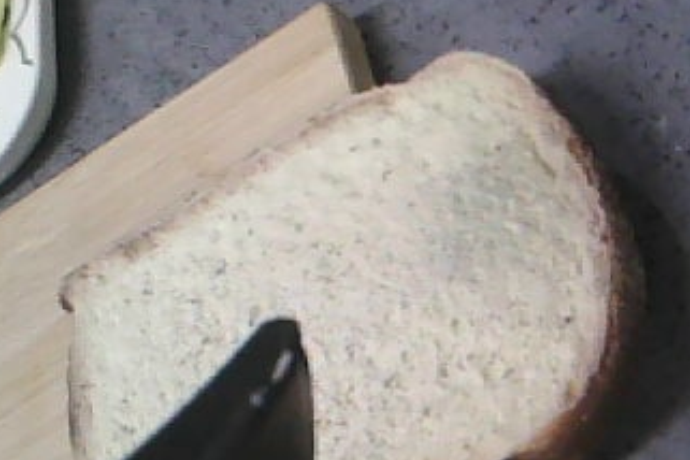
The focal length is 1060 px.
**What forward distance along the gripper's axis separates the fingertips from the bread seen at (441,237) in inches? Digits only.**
4.1

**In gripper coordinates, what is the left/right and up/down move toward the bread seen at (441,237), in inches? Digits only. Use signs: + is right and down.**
(-0.6, 1.5)

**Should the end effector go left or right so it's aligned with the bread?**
left

